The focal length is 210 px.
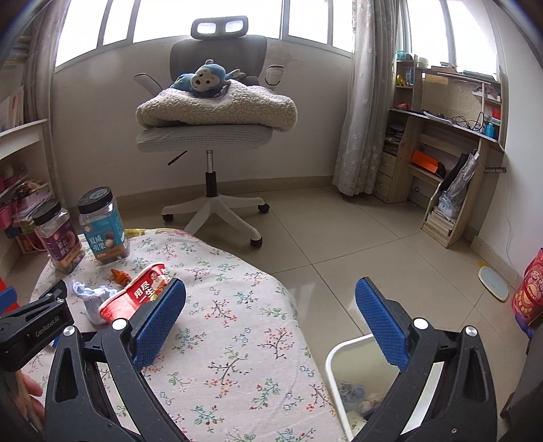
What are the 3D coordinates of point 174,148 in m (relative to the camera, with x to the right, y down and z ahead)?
(-0.305, -0.234, 0.583)

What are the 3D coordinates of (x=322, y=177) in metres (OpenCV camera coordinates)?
(0.387, -0.344, 1.547)

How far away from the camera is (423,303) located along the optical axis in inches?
24.74

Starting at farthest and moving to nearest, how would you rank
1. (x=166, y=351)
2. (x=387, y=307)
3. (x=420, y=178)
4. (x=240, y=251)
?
(x=420, y=178) > (x=240, y=251) > (x=166, y=351) > (x=387, y=307)

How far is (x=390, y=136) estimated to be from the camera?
1.269 meters

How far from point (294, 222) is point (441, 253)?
2.961 ft

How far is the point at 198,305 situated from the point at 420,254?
3.562ft

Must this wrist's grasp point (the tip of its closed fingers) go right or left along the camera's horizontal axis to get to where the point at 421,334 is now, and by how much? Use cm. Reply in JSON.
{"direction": "right", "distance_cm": 5.6}

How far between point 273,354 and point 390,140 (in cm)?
152.8

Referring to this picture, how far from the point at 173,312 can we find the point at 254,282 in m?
0.305

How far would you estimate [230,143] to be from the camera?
0.626 meters

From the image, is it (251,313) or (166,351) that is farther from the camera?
(251,313)

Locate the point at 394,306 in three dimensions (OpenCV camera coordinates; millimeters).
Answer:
(56, 38, 78)

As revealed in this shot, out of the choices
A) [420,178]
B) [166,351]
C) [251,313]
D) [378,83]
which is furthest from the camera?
[420,178]

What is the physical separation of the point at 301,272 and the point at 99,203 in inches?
27.71

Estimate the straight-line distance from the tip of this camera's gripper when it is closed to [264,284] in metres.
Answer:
0.271

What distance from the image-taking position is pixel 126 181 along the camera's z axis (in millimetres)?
1072

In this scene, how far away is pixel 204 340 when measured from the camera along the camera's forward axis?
0.897 feet

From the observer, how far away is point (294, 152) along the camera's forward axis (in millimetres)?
1398

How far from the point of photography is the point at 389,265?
837mm

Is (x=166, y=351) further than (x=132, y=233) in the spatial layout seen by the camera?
No

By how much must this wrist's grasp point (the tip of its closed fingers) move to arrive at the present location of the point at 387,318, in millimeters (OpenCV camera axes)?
(49, 5, -55)

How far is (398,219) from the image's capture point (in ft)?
3.987

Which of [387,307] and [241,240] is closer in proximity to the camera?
[387,307]

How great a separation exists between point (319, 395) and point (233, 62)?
125.2cm

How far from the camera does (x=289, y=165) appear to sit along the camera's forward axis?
143.3 cm

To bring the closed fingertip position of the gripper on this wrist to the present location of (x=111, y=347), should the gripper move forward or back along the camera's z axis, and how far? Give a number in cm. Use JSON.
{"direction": "back", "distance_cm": 8.1}
